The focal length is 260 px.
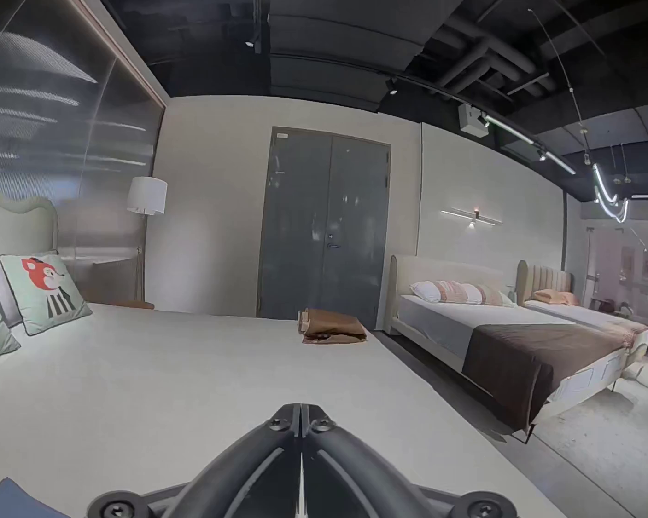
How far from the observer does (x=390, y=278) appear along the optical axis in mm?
3121

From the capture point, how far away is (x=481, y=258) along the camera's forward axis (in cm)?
344.8

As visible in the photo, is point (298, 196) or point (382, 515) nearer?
point (382, 515)

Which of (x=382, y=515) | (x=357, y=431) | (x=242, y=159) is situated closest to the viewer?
(x=382, y=515)

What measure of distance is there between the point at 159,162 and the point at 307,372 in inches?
121.48

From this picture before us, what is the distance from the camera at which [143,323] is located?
0.972 m

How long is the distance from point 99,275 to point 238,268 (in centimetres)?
148.6

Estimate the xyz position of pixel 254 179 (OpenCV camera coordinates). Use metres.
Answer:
(-0.775, -0.919, 2.848)

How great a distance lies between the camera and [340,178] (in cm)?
304.3

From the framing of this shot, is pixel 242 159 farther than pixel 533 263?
No

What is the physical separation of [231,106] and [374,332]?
3319 mm

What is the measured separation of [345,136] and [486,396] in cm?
304.3

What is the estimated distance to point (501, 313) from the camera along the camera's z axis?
88.07 inches

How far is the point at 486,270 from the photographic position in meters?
3.294

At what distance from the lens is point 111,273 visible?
1.920 meters

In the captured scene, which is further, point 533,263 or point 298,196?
point 533,263

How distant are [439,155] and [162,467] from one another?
3.960 m

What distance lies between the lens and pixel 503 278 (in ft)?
11.636

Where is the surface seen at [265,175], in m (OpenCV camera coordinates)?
(-0.653, -0.968, 2.871)

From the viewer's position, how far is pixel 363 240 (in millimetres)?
3122

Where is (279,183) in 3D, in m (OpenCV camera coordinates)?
(-0.494, -0.875, 2.909)

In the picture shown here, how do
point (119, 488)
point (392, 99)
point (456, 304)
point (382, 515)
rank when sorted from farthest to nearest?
point (392, 99) → point (456, 304) → point (119, 488) → point (382, 515)

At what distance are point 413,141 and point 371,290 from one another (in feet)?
6.800
